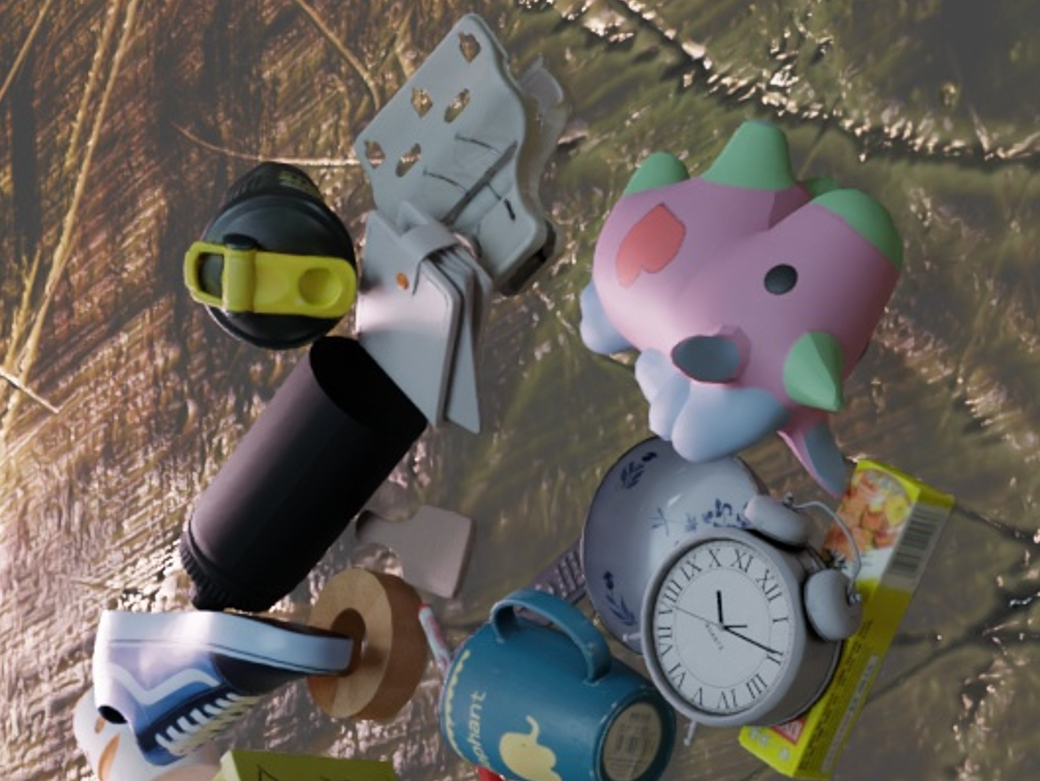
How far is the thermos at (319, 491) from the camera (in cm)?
115.4
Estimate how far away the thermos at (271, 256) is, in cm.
113.6
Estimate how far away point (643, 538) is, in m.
0.87
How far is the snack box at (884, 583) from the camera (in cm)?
83.5
